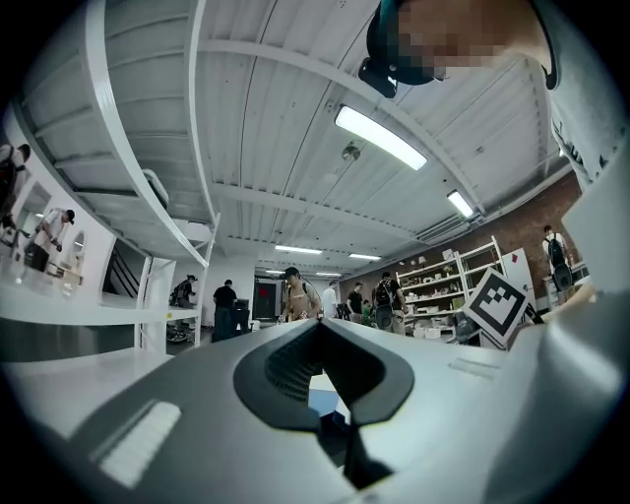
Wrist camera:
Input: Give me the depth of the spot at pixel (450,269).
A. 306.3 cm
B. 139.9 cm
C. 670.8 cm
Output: A. 306.3 cm
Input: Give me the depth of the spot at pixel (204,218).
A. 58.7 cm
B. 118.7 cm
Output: B. 118.7 cm
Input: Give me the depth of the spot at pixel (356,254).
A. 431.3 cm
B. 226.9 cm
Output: A. 431.3 cm
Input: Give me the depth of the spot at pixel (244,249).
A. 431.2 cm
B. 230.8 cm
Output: A. 431.2 cm
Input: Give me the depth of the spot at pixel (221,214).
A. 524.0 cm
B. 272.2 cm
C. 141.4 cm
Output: B. 272.2 cm
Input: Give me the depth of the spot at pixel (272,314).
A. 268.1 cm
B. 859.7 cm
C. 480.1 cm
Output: C. 480.1 cm
